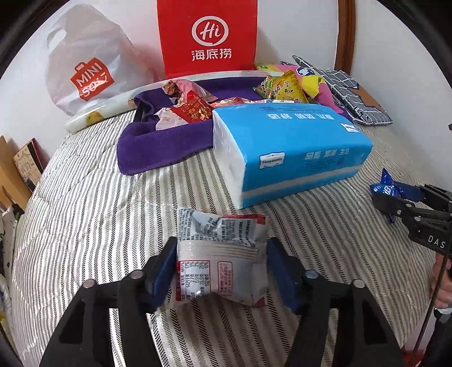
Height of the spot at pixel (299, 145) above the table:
56 millimetres
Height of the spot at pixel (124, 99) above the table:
35 millimetres
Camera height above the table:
120 millimetres
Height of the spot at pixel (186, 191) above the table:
0 millimetres
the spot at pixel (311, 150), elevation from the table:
53 millimetres
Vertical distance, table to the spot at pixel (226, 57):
80 millimetres
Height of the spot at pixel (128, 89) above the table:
50 millimetres
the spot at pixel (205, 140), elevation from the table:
18 millimetres
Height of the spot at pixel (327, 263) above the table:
0 millimetres
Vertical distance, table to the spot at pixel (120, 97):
41 millimetres
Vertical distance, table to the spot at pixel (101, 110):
32 millimetres
